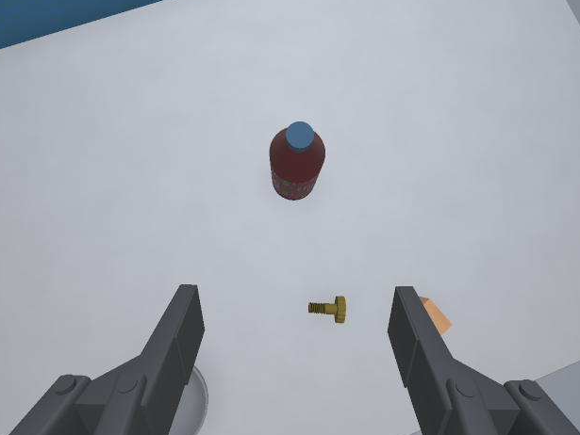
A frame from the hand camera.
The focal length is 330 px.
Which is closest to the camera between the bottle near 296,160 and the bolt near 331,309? bottle
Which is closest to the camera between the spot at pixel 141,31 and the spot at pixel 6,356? spot at pixel 6,356
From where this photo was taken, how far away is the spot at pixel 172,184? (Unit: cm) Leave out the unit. 53.1
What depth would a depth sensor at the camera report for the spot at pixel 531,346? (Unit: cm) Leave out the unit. 50.9
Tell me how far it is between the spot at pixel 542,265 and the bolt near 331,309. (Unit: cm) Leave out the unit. 34.7
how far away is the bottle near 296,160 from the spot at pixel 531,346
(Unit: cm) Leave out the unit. 46.3
